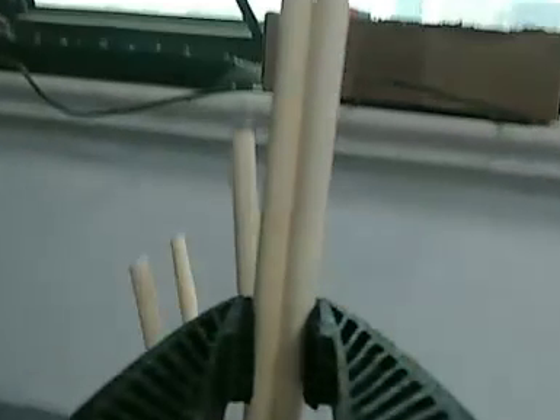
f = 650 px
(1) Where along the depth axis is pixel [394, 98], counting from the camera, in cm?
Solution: 38.8cm.
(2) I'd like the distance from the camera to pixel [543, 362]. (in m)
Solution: 0.417m.
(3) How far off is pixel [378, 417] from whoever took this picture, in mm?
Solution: 96mm.
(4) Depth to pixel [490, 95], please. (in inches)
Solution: 14.3in.
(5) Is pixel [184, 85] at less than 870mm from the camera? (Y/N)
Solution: Y.
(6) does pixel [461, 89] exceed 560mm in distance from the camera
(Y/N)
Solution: N.
